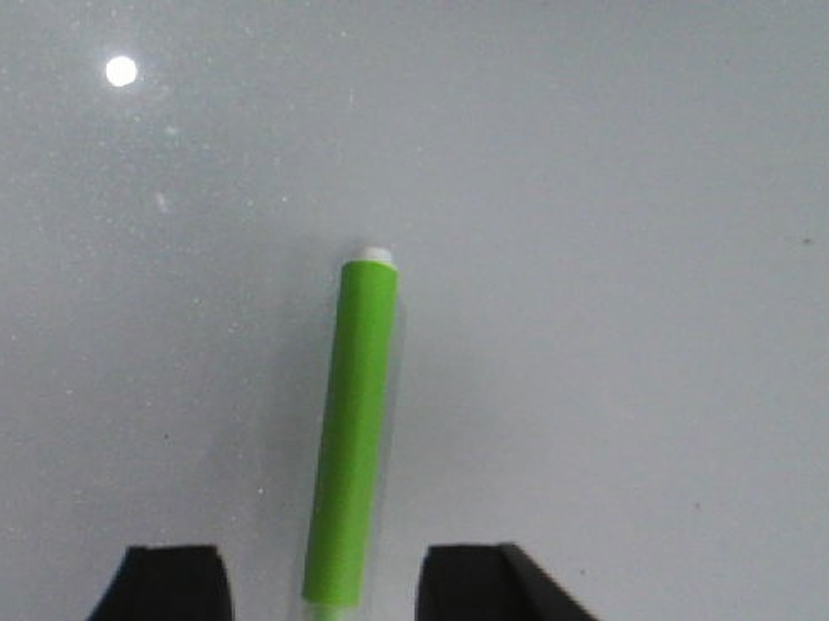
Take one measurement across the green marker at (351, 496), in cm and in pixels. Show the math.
Physical span ≈ 1.6 cm
Edges: (316, 492), (373, 499)
Span in the image = sqrt((373 - 316)^2 + (499 - 492)^2) = 57 px
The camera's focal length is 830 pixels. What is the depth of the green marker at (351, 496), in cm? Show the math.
Distance = focal length * physical span / span in the image = 830 * 1.6 / 57 = 23.3 cm
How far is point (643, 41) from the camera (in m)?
0.249
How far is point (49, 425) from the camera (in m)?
0.234
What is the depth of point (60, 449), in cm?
23.3
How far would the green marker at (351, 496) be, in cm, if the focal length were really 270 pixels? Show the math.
Distance = focal length * physical span / span in the image = 270 * 1.6 / 57 = 7.6 cm
